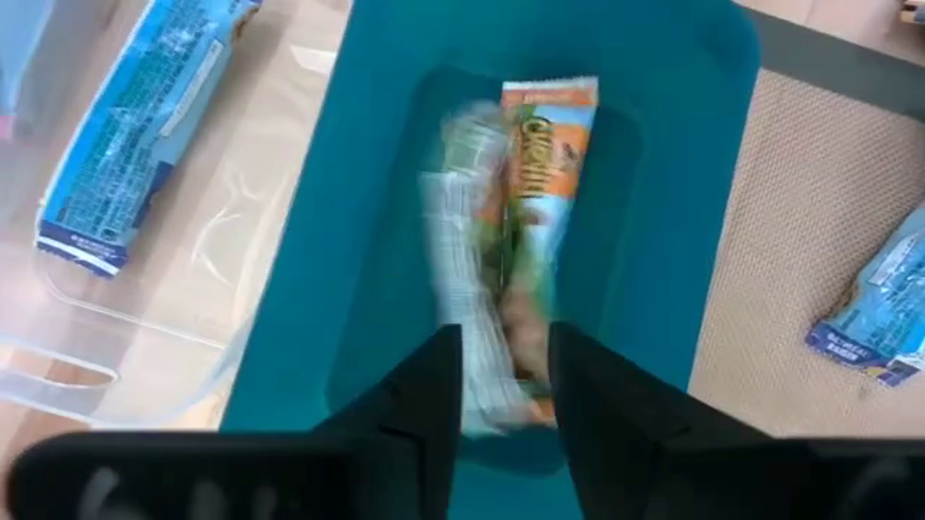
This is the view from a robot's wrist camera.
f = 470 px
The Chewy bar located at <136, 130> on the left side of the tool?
Yes.

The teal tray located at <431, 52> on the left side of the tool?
Yes.

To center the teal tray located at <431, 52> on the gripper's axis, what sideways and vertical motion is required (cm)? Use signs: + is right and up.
(-2.5, 7.2)

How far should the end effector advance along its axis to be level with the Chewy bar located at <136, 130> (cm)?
9.6

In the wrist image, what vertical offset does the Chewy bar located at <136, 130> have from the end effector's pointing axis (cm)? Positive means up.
4.3

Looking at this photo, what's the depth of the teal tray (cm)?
19.2

